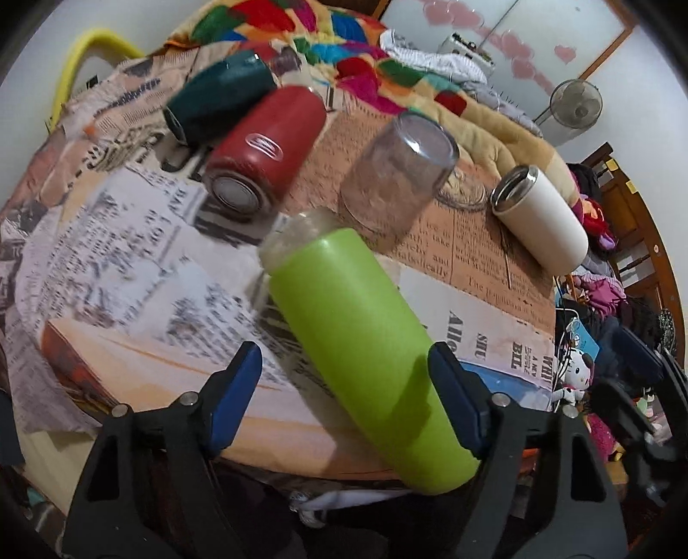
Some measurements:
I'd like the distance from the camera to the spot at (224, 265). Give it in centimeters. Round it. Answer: 17
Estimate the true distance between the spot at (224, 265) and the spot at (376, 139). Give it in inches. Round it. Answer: 5
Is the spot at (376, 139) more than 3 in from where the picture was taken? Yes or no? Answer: yes
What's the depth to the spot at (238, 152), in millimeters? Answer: 135
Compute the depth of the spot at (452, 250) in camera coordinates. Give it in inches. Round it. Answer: 9
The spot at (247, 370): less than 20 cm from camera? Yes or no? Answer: yes
